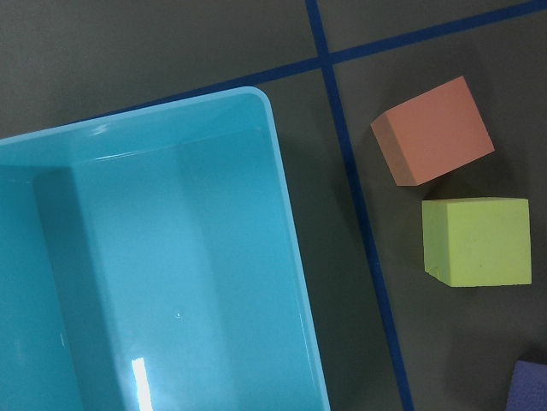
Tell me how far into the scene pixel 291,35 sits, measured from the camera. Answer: Around 34.8 cm.
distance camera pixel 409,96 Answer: Around 34.6 cm.
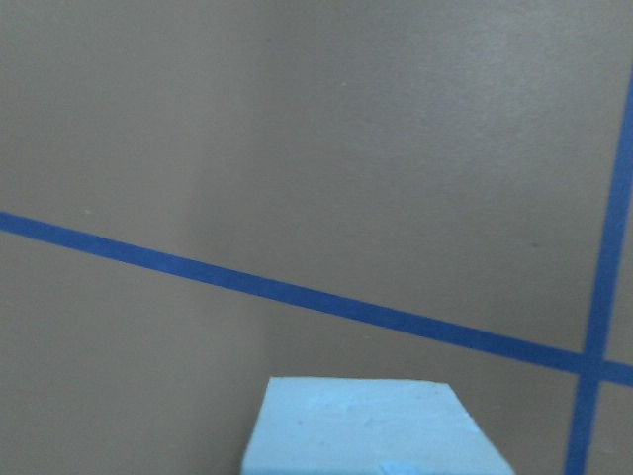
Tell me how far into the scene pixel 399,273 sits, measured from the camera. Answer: Around 22.5 cm.
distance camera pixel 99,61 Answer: Around 24.9 cm.
